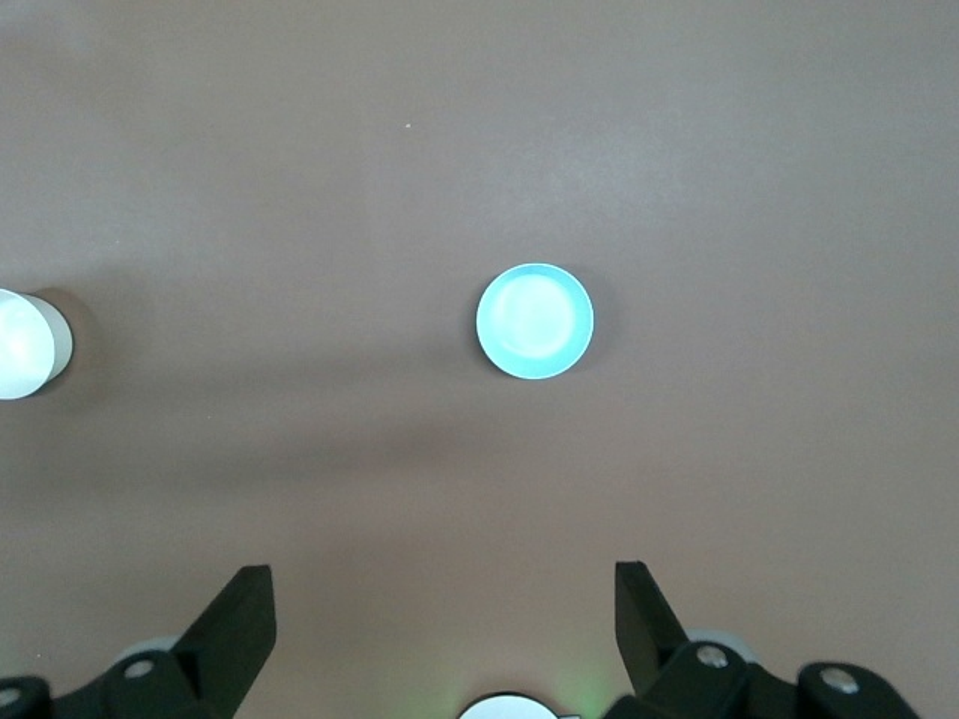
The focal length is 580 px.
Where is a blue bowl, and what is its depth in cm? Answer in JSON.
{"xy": [534, 315], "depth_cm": 62.7}
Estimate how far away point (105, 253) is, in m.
0.64
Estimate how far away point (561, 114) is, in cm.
59.4
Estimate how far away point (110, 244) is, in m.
0.63
